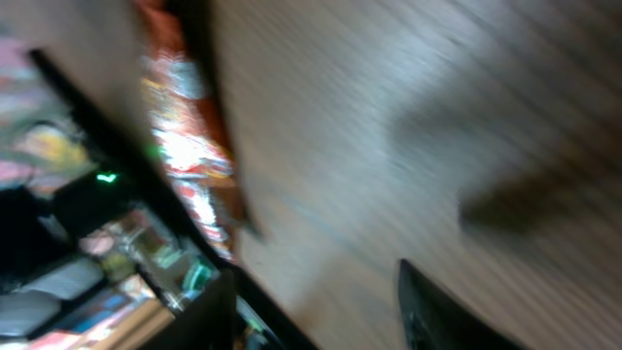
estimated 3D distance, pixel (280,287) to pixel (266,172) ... 5.4 in.
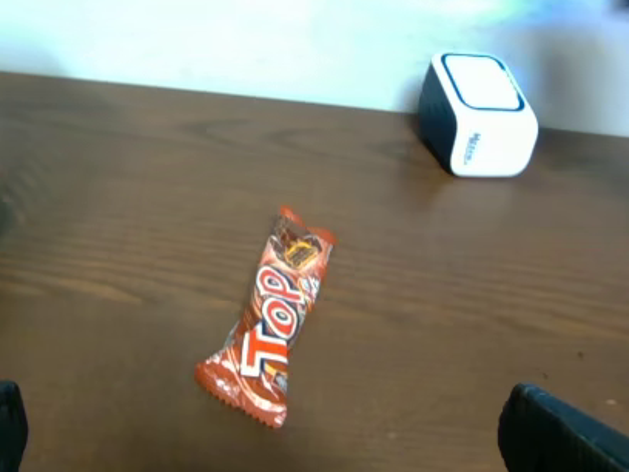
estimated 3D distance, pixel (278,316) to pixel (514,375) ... 6.0 in.
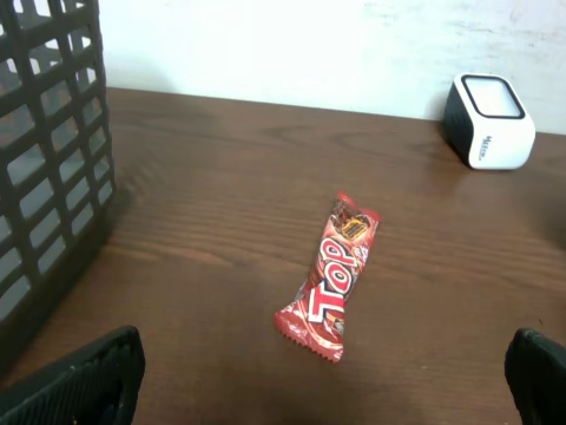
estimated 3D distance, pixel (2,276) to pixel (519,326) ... 13.8 in.
